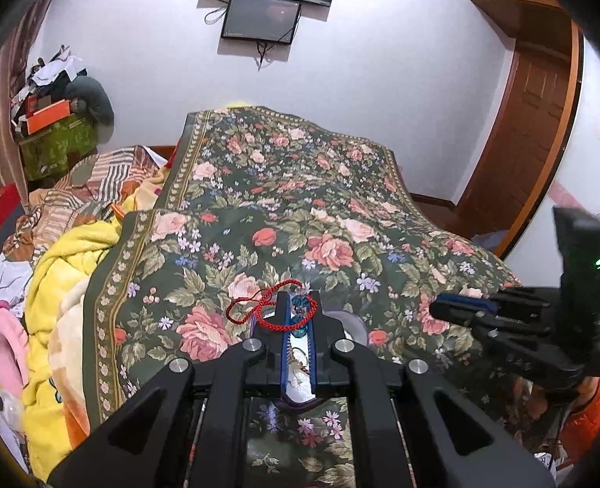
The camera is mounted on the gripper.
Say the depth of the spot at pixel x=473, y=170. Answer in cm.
175.6 centimeters.
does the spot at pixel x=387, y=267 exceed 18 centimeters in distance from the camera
Yes.
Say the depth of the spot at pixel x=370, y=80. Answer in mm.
1250 millimeters.
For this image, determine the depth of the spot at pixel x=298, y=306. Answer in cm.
11.1 centimeters.
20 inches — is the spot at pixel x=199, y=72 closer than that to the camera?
No.
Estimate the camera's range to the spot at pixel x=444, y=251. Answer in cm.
34.9 centimeters.
